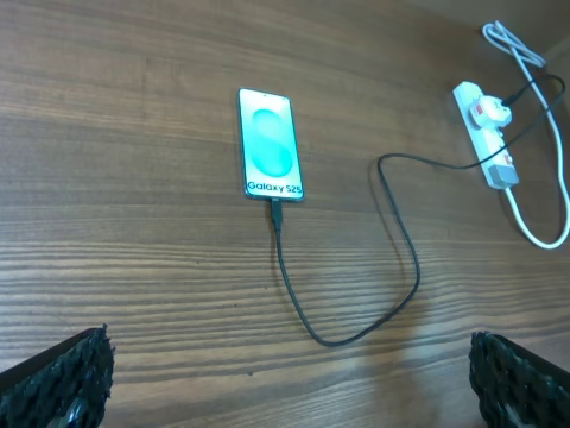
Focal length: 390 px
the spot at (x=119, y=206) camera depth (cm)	35.4
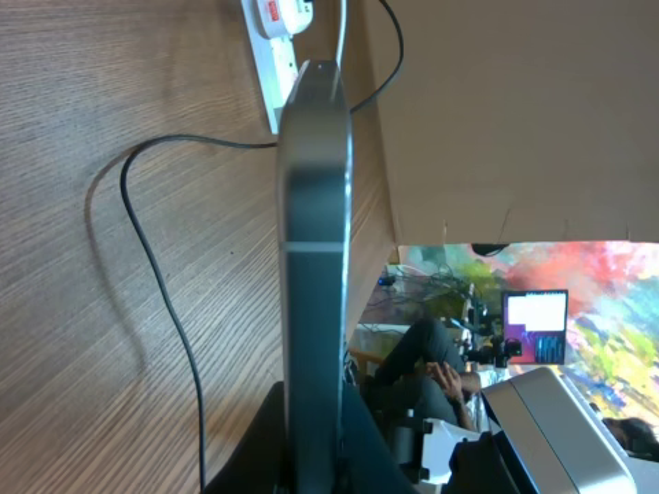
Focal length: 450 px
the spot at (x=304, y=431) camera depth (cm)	6.8
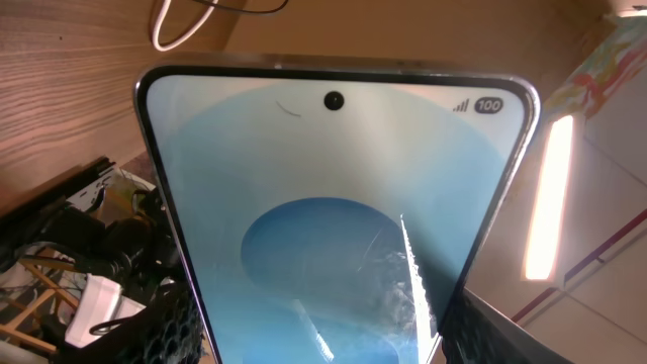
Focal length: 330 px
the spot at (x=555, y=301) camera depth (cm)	205.8
